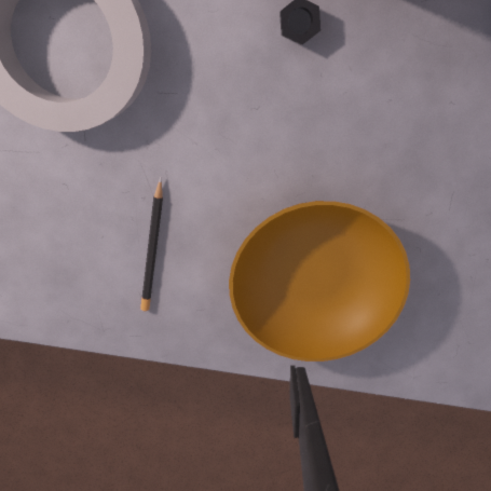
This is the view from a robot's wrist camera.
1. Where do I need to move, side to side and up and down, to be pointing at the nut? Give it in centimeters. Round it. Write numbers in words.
right: seven centimetres, up: eleven centimetres
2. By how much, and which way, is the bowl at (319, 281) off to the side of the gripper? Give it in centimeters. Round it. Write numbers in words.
right: eight centimetres
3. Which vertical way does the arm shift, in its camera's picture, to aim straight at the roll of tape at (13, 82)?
up
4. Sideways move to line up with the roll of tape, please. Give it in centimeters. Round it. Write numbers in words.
left: thirteen centimetres
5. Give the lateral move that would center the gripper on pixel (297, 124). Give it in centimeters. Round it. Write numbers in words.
right: six centimetres
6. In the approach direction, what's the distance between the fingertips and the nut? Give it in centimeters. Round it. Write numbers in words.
twenty-three centimetres
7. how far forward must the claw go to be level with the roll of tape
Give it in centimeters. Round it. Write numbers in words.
twenty-two centimetres
